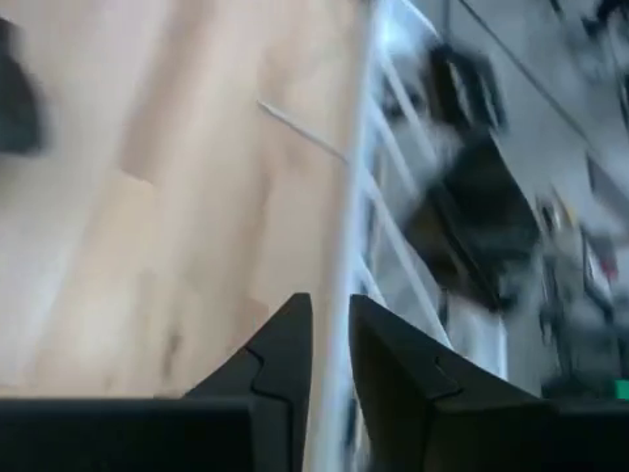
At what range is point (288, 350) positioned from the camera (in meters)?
0.073

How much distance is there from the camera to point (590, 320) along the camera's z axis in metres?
3.010

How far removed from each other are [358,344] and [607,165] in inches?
204.07

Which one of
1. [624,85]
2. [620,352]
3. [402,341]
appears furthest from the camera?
[624,85]

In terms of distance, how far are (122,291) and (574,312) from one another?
3424 millimetres

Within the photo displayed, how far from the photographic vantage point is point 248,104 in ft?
1.272

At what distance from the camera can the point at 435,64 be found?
287 mm

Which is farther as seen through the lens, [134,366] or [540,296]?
[540,296]

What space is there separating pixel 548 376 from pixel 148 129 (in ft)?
9.615

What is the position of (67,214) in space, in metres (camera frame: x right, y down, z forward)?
(-0.160, -0.014, 0.266)

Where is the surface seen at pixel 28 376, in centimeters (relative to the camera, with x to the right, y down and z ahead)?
(-16.4, 8.1, 23.2)

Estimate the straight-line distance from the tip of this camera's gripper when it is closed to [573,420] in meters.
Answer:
0.075

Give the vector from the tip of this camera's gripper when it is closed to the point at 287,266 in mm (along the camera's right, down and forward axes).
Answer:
(-29, 8, 265)

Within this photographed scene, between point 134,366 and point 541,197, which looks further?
point 541,197

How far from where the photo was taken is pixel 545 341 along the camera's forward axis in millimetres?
2728

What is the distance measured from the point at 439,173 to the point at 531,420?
24.2cm

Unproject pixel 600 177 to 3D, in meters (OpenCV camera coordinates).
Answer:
(2.714, -0.554, 4.165)

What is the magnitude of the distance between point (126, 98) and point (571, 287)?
346.2cm

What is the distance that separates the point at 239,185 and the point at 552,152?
377.7cm

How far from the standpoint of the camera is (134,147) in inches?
12.07

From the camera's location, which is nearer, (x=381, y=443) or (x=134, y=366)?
(x=381, y=443)

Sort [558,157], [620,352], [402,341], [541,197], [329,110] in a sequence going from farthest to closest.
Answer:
[558,157] → [541,197] → [620,352] → [329,110] → [402,341]

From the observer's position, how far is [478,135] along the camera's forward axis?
0.875 ft

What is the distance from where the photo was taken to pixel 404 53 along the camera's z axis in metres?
0.298

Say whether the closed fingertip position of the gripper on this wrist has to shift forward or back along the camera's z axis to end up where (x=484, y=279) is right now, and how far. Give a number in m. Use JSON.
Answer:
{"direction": "forward", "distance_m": 0.139}

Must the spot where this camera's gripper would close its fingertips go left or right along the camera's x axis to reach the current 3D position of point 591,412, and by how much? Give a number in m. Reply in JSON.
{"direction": "right", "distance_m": 0.019}

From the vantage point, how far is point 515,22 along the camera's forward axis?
3.639m
